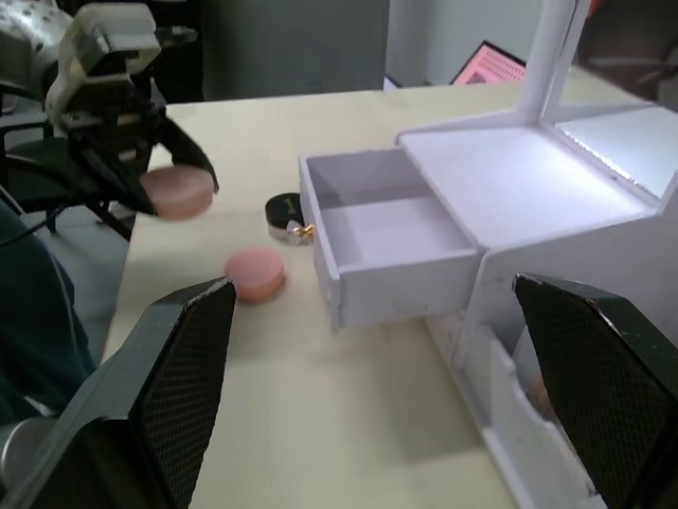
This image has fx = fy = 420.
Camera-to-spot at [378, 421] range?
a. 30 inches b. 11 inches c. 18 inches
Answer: b
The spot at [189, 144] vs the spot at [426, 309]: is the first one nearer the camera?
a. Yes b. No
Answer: b
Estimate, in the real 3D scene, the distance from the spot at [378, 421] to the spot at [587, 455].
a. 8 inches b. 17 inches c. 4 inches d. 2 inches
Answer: a
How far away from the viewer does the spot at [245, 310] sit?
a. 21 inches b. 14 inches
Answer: b
